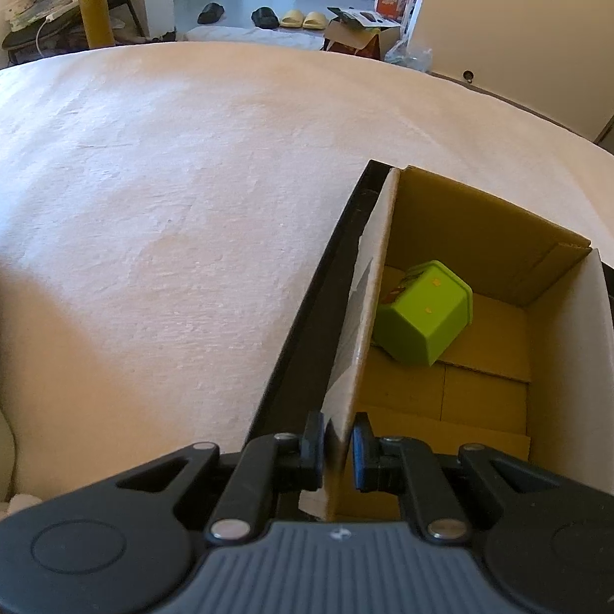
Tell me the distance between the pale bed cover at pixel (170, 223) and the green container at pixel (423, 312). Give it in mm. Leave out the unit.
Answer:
210
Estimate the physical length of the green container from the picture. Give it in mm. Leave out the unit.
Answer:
64
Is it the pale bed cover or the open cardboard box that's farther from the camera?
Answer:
pale bed cover
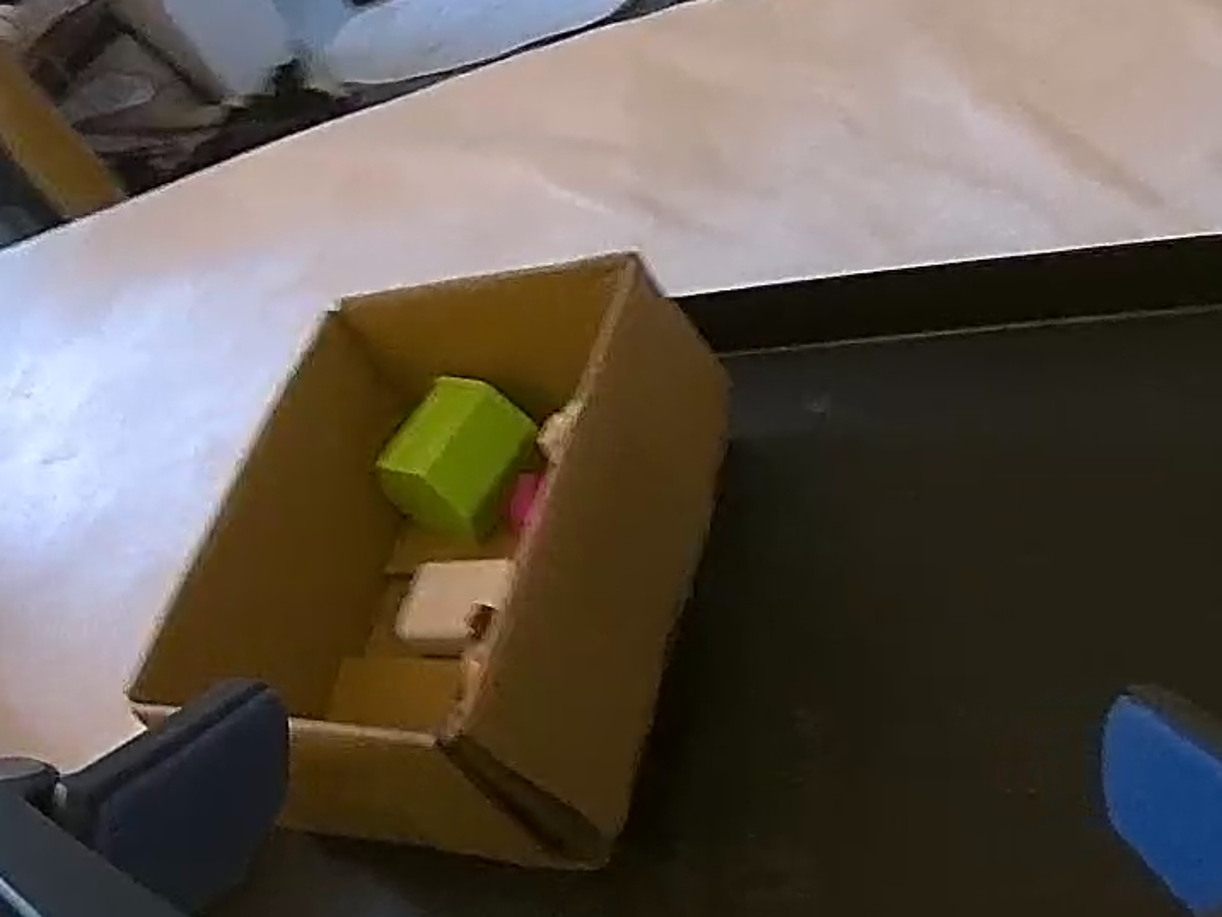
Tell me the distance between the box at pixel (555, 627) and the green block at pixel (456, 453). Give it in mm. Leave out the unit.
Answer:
131
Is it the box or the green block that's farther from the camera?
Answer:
green block
